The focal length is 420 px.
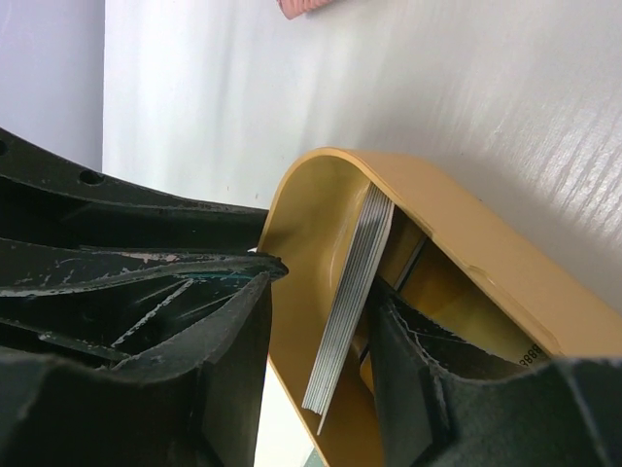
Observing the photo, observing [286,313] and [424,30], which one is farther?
[286,313]

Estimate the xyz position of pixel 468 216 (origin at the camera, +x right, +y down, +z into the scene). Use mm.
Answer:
(47, -5, 123)

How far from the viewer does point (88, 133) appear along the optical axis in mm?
661

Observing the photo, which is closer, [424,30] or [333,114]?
[424,30]

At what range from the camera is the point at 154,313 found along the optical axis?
17.4cm

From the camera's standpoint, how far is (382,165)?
12.7 cm

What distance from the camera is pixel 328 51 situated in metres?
0.200

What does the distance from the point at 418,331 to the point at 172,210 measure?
11.6 centimetres

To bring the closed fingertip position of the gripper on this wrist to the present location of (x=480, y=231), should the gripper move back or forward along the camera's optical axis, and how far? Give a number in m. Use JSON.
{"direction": "back", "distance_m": 0.033}

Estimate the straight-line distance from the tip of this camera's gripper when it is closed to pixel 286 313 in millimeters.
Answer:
44

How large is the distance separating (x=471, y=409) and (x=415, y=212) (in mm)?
67

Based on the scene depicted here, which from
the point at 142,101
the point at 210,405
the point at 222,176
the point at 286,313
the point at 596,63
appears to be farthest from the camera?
the point at 142,101

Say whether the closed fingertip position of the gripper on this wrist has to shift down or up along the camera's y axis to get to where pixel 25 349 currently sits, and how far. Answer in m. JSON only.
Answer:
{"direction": "down", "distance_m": 0.027}

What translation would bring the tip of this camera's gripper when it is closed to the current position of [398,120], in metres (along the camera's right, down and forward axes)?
(0.033, -0.063, 0.018)

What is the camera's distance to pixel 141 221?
172 mm

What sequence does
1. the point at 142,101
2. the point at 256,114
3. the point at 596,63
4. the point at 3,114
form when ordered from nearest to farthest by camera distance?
1. the point at 596,63
2. the point at 256,114
3. the point at 142,101
4. the point at 3,114

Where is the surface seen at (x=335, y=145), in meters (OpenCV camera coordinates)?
(0.012, -0.042, 0.201)

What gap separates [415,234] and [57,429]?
0.443 feet

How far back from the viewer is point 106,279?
147 millimetres

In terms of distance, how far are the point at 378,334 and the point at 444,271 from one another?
0.053 meters

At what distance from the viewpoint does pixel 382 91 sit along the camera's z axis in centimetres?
17.4

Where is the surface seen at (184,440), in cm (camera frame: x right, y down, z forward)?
(-1.8, 2.9, 5.9)

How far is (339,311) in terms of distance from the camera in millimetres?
140

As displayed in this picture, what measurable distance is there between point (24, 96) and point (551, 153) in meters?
0.689

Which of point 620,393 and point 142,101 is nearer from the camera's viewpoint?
point 620,393

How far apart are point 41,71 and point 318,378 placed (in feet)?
2.112

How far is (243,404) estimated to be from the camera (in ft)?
0.309
